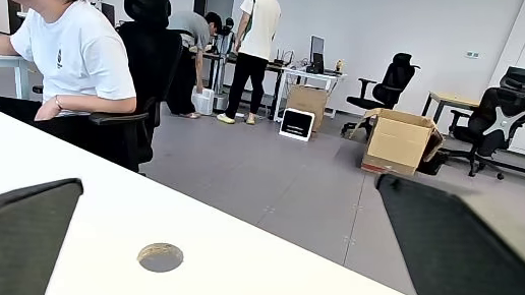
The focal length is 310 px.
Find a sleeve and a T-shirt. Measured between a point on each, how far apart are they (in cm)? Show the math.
Sleeve: pixel (104, 53), depth ≈ 100.8 cm
T-shirt: pixel (78, 53), depth ≈ 101.3 cm
Gap in the image plane ≈ 8.5 cm
Depth gap = 101.3 - 100.8 = 0.5 cm
Total distance = sqrt(gap in the image plane^2 + depth gap^2) = sqrt(8.5^2 + 0.5^2) = 8.5 cm
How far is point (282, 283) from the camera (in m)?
0.337
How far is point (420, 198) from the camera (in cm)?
7.8
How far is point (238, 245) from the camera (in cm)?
38.2
